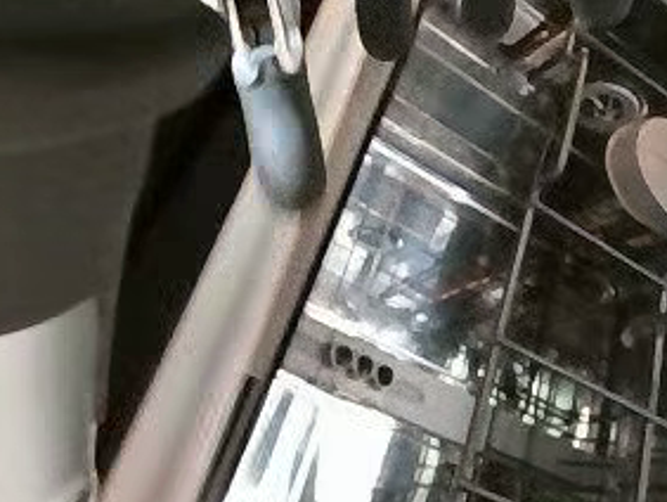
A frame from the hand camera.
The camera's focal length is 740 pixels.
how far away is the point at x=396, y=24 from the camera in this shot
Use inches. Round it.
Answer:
about 7 inches
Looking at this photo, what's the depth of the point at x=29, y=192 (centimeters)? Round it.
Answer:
about 6 centimeters
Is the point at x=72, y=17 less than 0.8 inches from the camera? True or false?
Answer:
false
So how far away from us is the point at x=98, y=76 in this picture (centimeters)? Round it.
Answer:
about 5 centimeters
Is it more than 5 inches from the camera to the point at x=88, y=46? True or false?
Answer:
false
